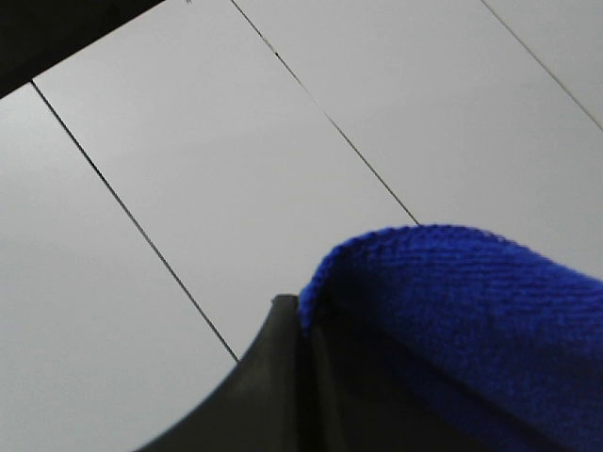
Q: What's the additional depth of the spot at [52, 37] compared with the spot at [58, 76]? Answer in cm.
A: Around 176.9 centimetres deeper.
Q: Is the spot at [597, 59] more than 38 centimetres from where the picture was taken? Yes or no?
A: Yes
Q: Find which of the spot at [231, 86] and the spot at [67, 24] lies farther from the camera.
A: That would be the spot at [67, 24].
Q: Depth estimate for the spot at [385, 218], please. Answer in cm.
A: I'd say 84.8 centimetres.
Q: distance camera the spot at [264, 255]
Answer in cm.
A: Roughly 82.5 centimetres from the viewpoint.
